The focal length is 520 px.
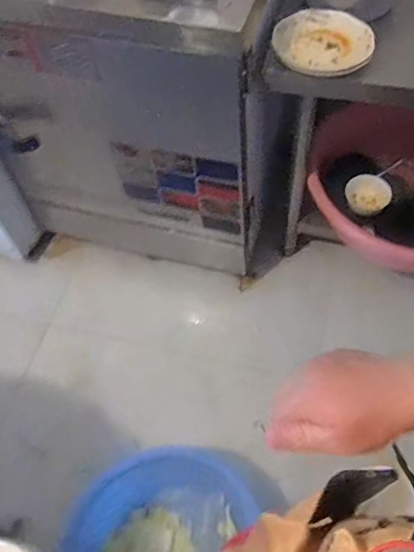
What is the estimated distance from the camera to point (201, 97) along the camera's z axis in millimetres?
952

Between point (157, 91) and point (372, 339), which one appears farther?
point (372, 339)

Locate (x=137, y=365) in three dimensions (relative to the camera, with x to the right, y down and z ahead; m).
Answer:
(-0.198, 0.252, 1.550)

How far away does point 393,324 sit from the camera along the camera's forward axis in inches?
59.81

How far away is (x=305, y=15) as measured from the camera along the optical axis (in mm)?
966

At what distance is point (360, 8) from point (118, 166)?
0.65m

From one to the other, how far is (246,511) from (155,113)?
2.982 feet

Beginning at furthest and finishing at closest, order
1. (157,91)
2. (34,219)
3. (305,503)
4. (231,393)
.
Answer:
1. (34,219)
2. (231,393)
3. (157,91)
4. (305,503)

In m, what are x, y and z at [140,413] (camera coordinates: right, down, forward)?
(-0.181, 0.372, 1.495)

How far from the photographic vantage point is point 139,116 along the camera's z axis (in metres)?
1.07

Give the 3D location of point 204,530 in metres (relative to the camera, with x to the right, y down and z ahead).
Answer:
(-0.003, 0.577, 1.277)

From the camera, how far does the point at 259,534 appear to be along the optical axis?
737 mm

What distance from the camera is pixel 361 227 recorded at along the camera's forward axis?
4.221ft

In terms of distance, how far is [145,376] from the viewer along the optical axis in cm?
153.2

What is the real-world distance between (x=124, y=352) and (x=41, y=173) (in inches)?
22.55

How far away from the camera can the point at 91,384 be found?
1.55m

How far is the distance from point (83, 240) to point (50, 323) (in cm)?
27.8

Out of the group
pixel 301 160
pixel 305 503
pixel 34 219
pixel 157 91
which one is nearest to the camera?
pixel 305 503

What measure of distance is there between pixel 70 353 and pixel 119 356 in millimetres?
149

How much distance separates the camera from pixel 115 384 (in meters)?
1.54

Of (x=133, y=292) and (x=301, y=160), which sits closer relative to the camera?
(x=301, y=160)

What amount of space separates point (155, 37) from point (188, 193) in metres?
0.44

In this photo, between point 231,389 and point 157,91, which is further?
point 231,389
